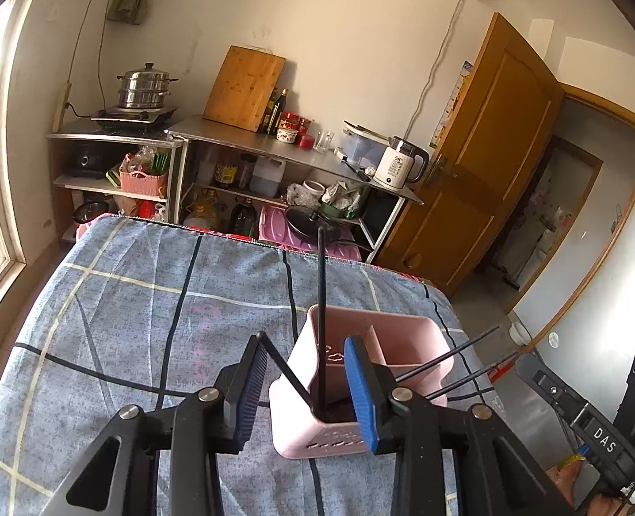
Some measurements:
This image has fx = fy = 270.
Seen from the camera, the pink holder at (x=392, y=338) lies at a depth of 0.268 meters.
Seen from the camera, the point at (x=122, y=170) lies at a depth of 0.921 meters.
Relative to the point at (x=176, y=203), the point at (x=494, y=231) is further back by 0.508 meters.
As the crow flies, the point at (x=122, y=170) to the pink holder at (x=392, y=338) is 1.229 meters.
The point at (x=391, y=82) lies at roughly 1.293 meters from the camera.
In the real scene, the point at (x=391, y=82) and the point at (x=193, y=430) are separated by 1.697 meters, point to point.
